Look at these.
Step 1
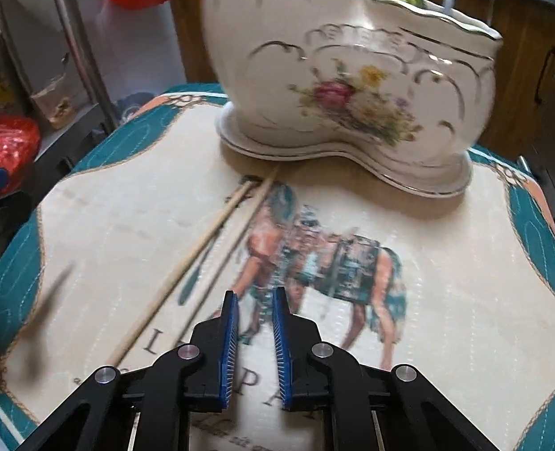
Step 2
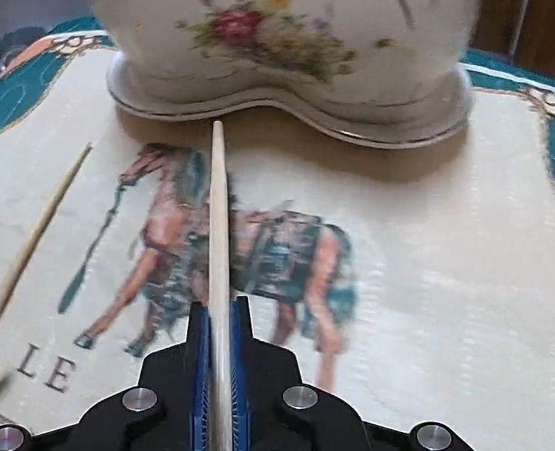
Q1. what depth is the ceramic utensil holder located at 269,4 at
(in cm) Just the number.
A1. 14.2

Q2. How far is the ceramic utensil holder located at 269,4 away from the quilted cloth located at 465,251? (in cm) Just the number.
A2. 12.1

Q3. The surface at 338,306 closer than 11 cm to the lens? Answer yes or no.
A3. no

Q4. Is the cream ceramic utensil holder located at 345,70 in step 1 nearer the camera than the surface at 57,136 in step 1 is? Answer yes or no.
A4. yes

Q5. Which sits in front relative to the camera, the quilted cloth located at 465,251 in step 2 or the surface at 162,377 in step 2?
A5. surface at 162,377 in step 2

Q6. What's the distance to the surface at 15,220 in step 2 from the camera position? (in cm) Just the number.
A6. 18.1

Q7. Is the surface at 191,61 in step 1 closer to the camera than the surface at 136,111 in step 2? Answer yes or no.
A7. no

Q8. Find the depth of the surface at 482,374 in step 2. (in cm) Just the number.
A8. 13.4

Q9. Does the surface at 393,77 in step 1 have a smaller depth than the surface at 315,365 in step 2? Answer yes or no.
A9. yes

